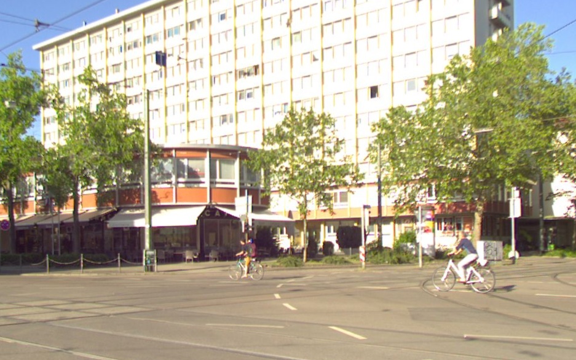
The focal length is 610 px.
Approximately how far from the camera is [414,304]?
10.6 metres

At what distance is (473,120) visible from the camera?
46026 mm

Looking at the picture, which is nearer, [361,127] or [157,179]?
[157,179]

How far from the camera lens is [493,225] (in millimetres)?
69675

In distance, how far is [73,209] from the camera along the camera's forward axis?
43200 millimetres

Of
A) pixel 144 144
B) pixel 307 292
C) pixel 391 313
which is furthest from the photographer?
pixel 144 144

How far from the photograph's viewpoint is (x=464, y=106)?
151ft

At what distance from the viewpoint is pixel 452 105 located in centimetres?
4762

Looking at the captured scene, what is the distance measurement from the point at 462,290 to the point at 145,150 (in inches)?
960

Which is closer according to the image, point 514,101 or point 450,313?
point 450,313

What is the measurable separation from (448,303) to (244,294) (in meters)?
3.80

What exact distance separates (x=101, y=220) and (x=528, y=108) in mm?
32702

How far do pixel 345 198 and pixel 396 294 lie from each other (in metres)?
65.8

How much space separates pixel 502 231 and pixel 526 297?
2506 inches

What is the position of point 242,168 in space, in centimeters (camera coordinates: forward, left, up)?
(4447, 336, 78)

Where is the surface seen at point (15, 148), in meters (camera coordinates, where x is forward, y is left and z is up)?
(43.97, 20.17, 2.30)

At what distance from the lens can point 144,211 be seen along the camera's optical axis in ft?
133

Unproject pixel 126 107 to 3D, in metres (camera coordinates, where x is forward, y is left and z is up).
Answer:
(40.74, 10.80, 4.68)

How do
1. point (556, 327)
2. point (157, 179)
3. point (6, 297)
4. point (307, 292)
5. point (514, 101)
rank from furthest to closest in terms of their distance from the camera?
1. point (514, 101)
2. point (157, 179)
3. point (307, 292)
4. point (6, 297)
5. point (556, 327)

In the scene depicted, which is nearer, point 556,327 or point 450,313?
point 556,327

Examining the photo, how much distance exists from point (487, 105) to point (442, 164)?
1120 cm

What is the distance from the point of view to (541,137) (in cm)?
4491

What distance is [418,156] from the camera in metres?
49.2
